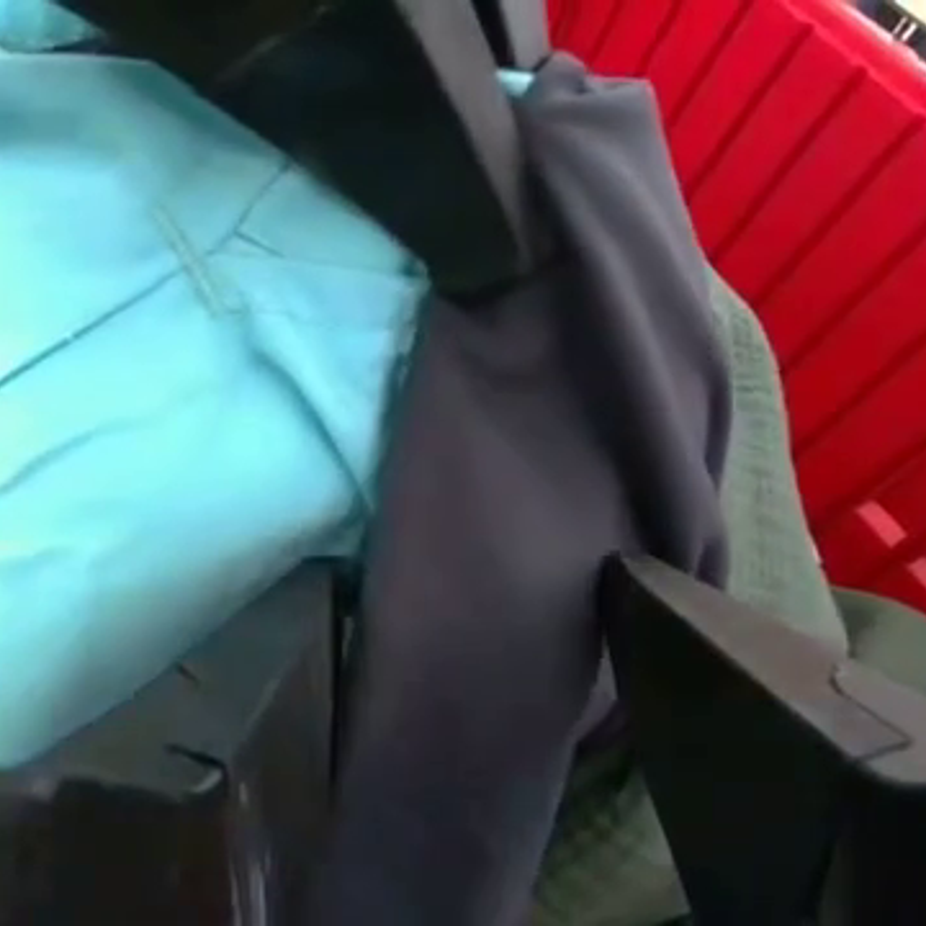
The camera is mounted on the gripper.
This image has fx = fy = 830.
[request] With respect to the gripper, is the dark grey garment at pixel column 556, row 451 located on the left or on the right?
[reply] Right
